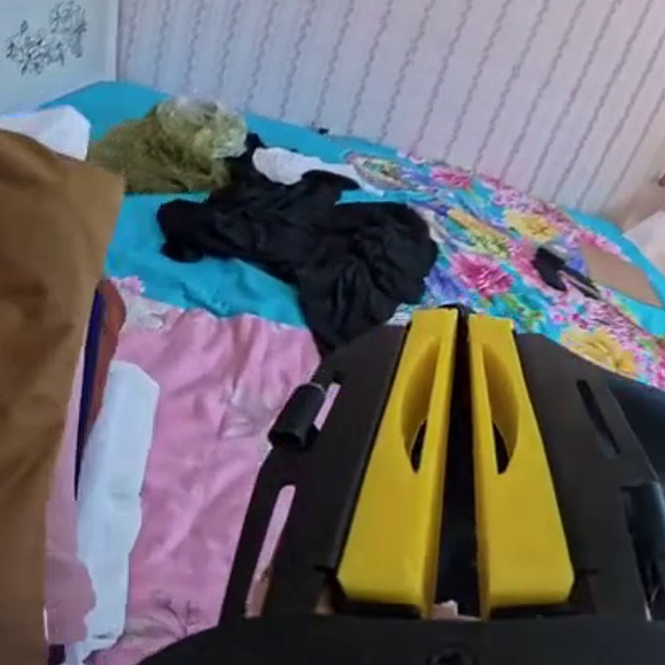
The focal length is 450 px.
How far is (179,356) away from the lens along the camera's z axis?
0.715 m

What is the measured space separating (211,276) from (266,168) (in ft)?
1.706

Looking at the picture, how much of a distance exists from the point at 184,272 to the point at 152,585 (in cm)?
58.5

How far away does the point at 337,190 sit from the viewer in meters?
1.316

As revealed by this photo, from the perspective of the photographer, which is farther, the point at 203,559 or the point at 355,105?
the point at 355,105

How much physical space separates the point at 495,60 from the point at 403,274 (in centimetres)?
125.4

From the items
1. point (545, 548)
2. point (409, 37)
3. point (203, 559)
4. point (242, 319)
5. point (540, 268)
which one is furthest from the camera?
point (409, 37)

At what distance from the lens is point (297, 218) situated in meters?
1.096

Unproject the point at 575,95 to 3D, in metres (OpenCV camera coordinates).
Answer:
(1.029, -1.074, 1.645)

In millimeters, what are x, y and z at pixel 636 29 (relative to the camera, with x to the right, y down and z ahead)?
(1248, -1364, 1402)

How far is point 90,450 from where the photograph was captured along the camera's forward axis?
434 mm

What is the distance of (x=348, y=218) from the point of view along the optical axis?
112.1cm

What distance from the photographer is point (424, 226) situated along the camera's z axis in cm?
119.7

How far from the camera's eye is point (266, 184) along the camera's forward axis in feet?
3.937

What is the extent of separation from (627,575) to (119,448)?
525 millimetres

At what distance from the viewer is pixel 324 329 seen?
848 mm

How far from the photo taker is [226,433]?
24.75 inches

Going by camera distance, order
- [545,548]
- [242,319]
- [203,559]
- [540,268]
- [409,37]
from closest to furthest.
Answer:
[545,548] → [203,559] → [242,319] → [540,268] → [409,37]

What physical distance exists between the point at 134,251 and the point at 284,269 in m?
0.317

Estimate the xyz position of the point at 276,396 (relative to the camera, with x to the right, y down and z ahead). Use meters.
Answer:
(-0.088, 0.097, 0.700)

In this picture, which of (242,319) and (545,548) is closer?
(545,548)

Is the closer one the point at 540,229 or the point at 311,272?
the point at 311,272

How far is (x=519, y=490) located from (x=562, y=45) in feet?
6.973
